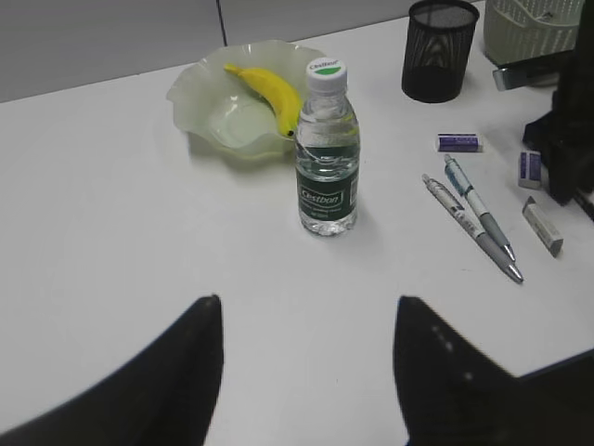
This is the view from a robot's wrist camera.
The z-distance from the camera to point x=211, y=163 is 0.533 meters.
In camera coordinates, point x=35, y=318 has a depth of 0.407 meters.
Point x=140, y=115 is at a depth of 0.605 meters.
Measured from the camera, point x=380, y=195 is 0.485 meters away.
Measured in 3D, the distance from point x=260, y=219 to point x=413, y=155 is 0.194 meters.
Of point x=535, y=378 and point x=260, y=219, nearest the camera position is point x=535, y=378.
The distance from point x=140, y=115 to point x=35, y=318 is 0.295 meters.
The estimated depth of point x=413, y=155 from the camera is 0.524 meters.
